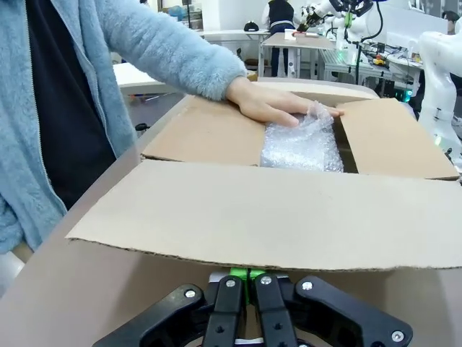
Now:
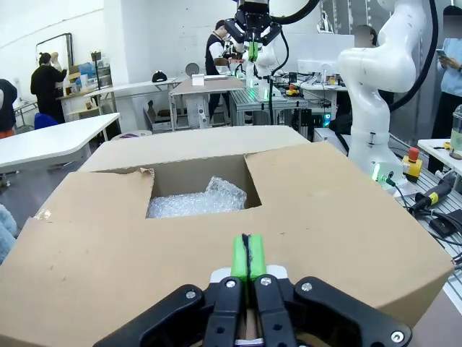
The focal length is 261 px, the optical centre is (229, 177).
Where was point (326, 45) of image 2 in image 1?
[416, 23]
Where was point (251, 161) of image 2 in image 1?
[340, 99]
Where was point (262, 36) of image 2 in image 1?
[356, 9]
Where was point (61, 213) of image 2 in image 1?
[203, 109]
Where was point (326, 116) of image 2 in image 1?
[408, 93]
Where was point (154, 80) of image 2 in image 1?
[245, 29]
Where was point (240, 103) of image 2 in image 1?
[329, 62]
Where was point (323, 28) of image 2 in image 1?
[414, 5]
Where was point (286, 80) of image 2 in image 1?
[375, 49]
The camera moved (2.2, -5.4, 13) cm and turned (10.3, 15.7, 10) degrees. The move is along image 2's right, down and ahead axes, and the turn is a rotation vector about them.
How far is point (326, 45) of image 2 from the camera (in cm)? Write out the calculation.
Same point in image 1: (416, 23)
Lens distortion: too large to triangulate
Depth ≈ 197.2 cm
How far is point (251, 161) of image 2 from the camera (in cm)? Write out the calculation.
Same point in image 1: (340, 99)
Lens distortion: too large to triangulate
Depth ≈ 30.6 cm
